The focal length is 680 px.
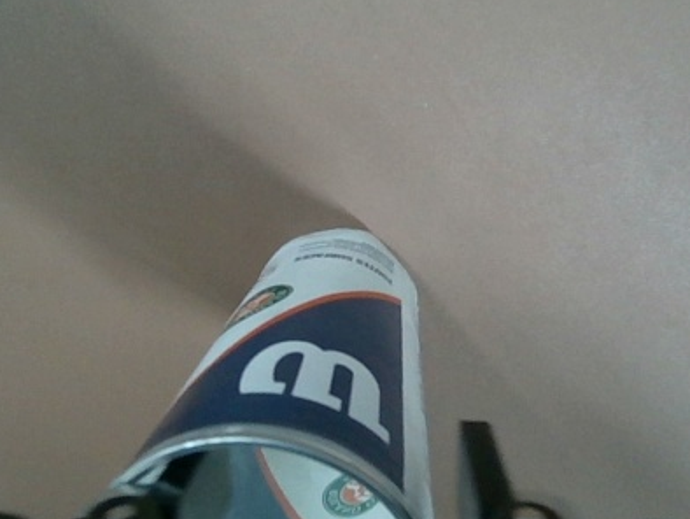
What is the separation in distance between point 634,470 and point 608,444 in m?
0.022

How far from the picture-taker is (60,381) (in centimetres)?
36.0

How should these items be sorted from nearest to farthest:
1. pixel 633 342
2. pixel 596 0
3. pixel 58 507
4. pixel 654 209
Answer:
pixel 596 0 < pixel 654 209 < pixel 633 342 < pixel 58 507

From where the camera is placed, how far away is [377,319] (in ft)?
0.654

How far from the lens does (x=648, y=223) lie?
320 mm

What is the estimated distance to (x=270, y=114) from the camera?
314 mm

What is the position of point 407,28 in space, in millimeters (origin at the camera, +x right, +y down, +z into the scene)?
(28, -104, 299)

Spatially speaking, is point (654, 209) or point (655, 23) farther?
point (654, 209)

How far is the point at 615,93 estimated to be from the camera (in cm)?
30.2

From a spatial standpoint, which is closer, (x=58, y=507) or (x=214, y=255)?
(x=214, y=255)

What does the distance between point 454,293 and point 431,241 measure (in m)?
0.029

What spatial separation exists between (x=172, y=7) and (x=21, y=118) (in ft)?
0.291

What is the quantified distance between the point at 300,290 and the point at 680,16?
21.9 centimetres

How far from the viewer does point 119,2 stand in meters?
0.302

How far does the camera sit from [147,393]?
35.9cm

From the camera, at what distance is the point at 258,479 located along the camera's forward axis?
0.602 ft

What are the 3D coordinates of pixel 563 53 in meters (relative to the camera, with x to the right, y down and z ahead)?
(0.099, -0.094, 0.298)

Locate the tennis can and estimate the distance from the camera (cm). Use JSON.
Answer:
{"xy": [317, 356], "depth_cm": 15.8}
